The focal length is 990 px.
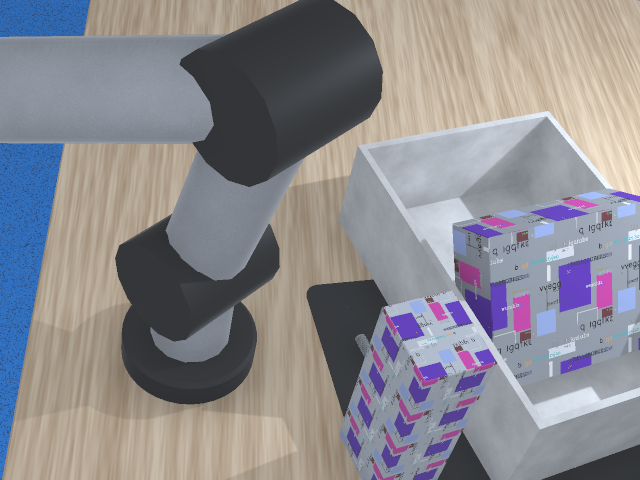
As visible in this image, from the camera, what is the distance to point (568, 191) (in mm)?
1181

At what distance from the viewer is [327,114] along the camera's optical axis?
2.268 ft

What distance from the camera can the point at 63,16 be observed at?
2.415 m

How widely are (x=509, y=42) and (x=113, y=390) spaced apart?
2.770 feet

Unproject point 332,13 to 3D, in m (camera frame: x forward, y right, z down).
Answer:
(0.709, 0.009, -0.162)

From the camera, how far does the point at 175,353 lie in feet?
3.161

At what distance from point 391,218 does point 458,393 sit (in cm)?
27.6

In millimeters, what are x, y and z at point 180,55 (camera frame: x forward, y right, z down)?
(696, -98, -129)

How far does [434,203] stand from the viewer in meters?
1.227

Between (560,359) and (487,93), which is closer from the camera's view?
(560,359)

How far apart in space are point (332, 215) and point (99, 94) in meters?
0.522

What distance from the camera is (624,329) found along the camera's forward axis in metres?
1.056

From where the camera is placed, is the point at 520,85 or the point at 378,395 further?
the point at 520,85

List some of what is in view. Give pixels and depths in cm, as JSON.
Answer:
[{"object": "box", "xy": [555, 281], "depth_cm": 100.0}]

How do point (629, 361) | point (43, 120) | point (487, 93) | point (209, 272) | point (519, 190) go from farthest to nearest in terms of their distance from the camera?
point (487, 93), point (519, 190), point (629, 361), point (209, 272), point (43, 120)

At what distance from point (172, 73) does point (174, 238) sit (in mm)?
198

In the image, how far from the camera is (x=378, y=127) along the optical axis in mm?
1313

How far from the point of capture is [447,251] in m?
1.175
